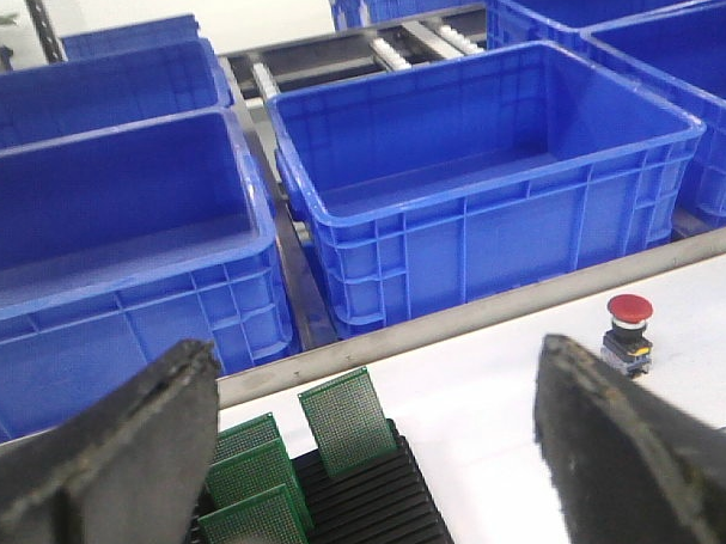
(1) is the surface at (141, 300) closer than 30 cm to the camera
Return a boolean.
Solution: False
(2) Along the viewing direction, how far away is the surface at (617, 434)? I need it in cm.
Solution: 8.1 cm
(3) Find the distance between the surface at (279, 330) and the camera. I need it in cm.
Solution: 59.8 cm
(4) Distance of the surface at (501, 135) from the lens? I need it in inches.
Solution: 35.1 in
